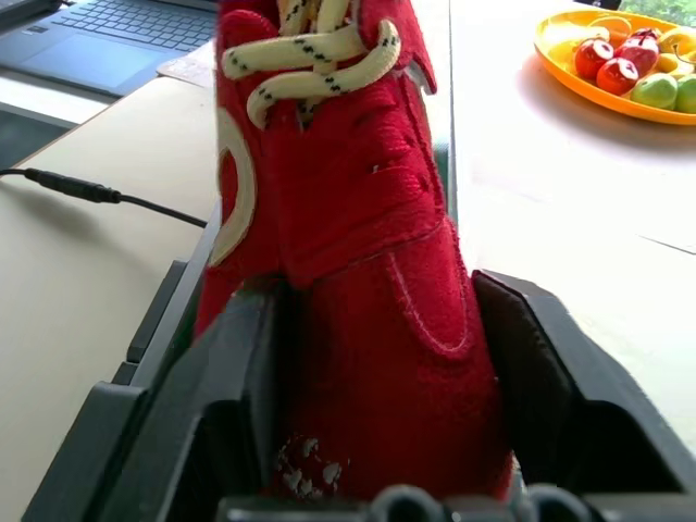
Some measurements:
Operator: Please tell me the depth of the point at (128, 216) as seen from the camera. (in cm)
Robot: 22.6 centimeters
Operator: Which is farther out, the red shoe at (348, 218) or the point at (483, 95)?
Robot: the point at (483, 95)
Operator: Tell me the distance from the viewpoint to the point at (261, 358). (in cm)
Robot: 6.9 centimeters
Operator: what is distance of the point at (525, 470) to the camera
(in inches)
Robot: 2.9 inches
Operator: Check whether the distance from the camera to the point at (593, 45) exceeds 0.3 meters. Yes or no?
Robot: yes
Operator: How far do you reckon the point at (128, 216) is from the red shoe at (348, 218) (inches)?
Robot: 7.3 inches
